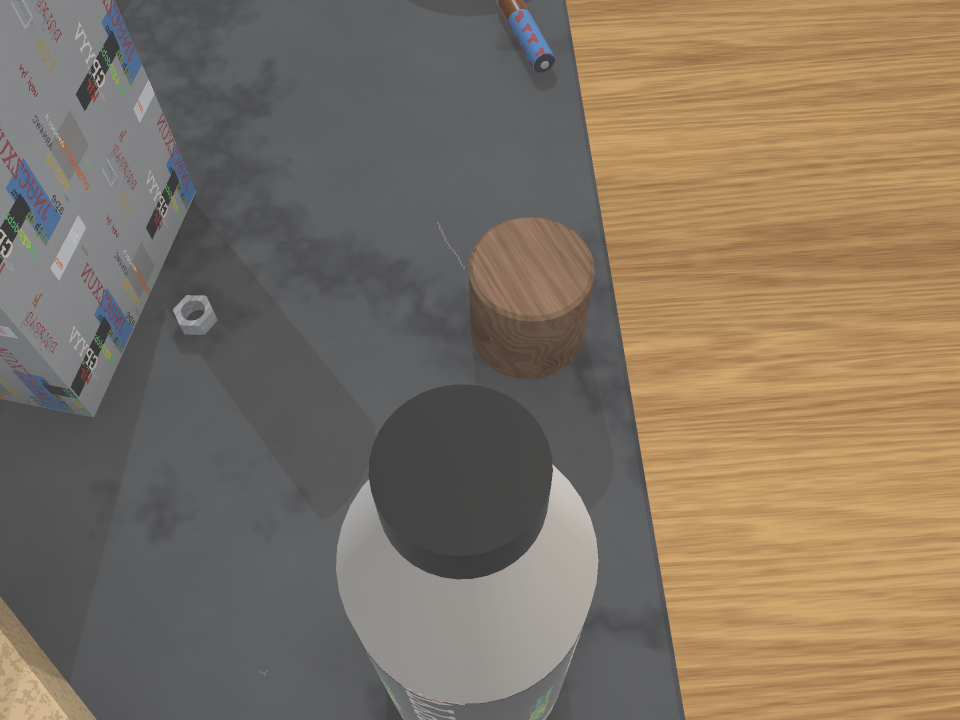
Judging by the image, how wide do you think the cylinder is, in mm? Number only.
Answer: 38
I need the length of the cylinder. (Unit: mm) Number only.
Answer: 56
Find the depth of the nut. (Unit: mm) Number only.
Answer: 349
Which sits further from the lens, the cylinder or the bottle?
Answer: cylinder
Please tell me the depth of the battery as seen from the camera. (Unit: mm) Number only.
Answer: 406
